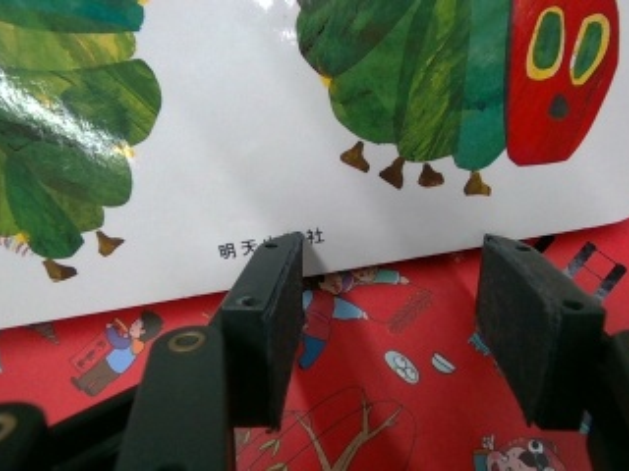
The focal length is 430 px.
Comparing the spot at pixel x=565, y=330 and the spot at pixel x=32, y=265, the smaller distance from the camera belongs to the spot at pixel x=565, y=330.
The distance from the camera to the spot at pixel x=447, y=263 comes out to 4.4 inches.
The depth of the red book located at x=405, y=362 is 4.1 inches.
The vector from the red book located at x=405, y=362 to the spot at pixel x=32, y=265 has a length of 3.4 inches.
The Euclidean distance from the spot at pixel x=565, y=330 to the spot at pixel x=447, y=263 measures 2.0 inches.
